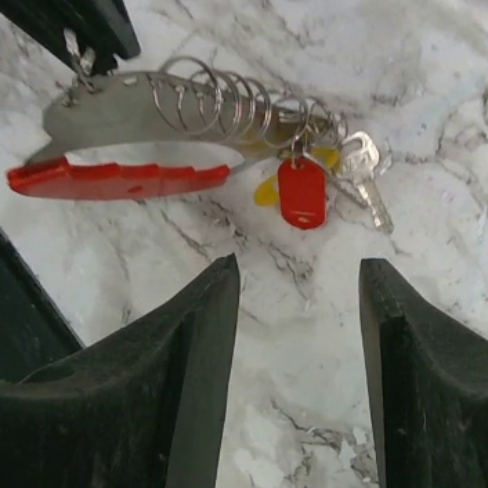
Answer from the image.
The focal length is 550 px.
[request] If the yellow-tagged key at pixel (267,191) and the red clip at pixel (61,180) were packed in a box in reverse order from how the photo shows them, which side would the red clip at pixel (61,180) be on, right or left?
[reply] right
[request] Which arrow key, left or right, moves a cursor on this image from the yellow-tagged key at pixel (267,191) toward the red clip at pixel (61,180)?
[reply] left
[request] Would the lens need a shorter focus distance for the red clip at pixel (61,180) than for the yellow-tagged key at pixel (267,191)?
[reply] yes
